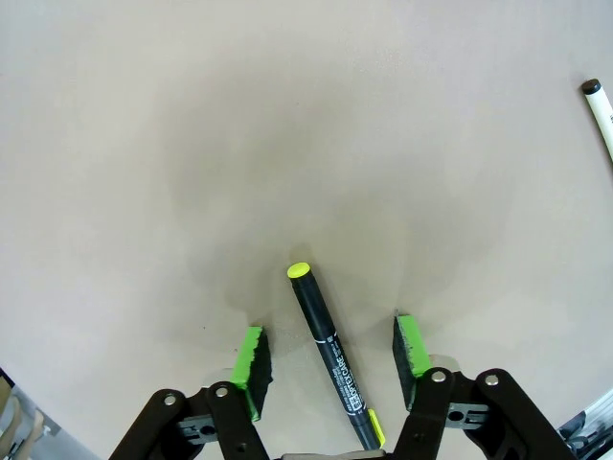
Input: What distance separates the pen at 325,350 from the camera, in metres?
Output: 0.144
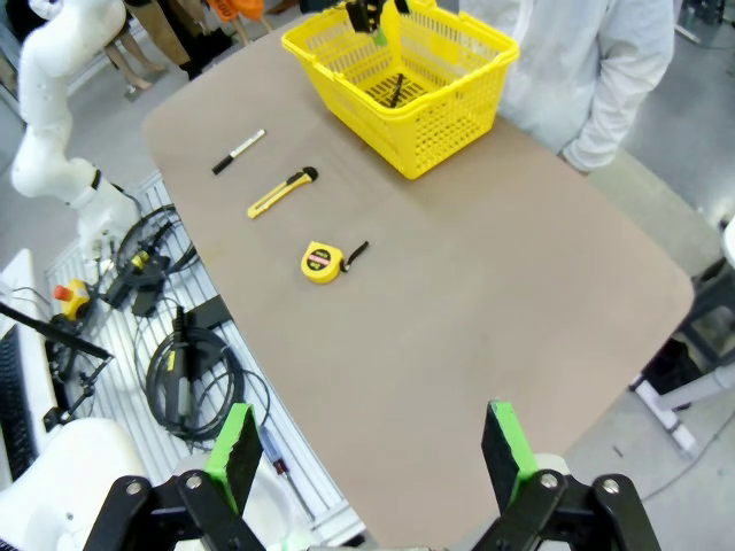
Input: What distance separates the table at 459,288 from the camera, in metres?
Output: 0.585
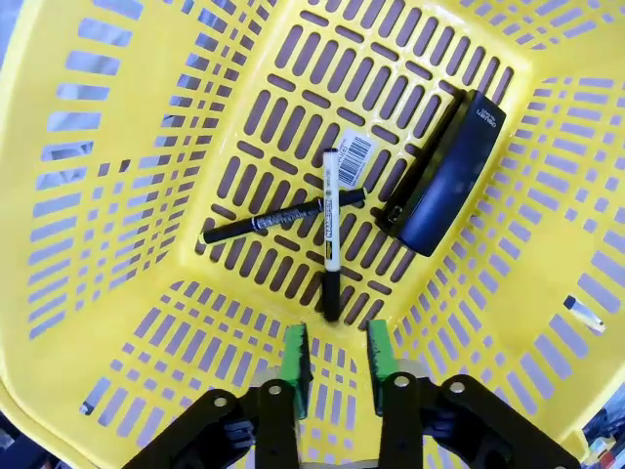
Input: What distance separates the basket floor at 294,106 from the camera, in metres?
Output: 0.240
